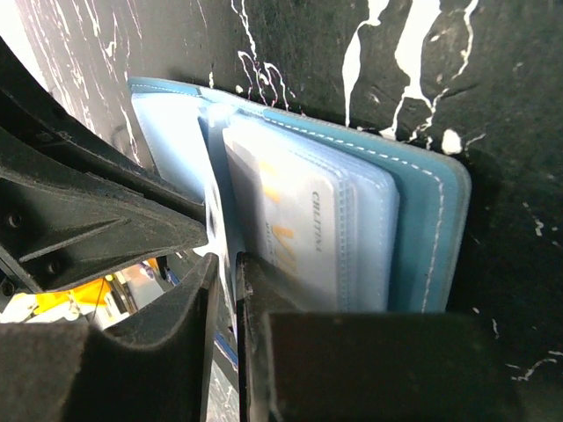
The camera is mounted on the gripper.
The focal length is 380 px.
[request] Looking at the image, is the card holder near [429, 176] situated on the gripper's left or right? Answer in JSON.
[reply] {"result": "right"}
